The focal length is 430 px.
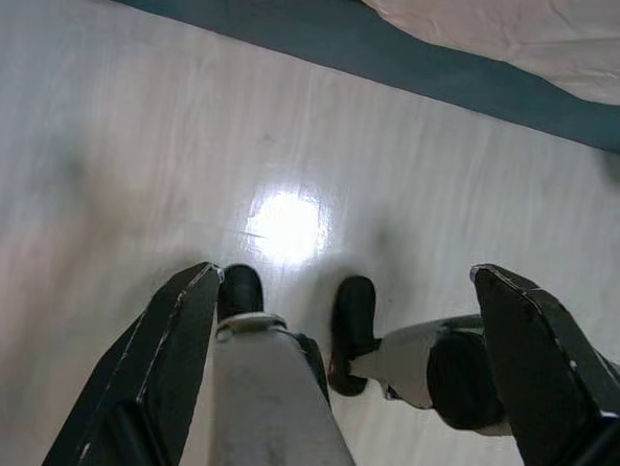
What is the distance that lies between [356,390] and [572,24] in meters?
0.558

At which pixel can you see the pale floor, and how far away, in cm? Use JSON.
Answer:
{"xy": [110, 141], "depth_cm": 58.3}

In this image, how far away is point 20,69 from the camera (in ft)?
1.826

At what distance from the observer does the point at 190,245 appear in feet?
2.056

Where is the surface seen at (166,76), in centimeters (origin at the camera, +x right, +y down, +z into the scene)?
(-19.8, -21.5, 59.2)

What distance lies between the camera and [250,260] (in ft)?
2.136

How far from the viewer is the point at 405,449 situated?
720 millimetres

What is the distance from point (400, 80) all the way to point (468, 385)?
18.42 inches

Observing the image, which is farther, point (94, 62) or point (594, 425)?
point (94, 62)

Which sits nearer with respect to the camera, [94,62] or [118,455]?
[118,455]

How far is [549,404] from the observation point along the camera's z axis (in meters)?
0.075

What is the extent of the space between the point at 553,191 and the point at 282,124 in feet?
1.723

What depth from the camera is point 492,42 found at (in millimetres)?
391

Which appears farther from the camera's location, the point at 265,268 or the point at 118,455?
the point at 265,268

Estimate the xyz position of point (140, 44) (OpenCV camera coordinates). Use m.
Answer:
(-0.232, -0.258, 0.588)

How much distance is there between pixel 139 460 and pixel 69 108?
0.612 m

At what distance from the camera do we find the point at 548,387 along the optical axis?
0.076 m

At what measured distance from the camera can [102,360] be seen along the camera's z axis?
7.3 cm
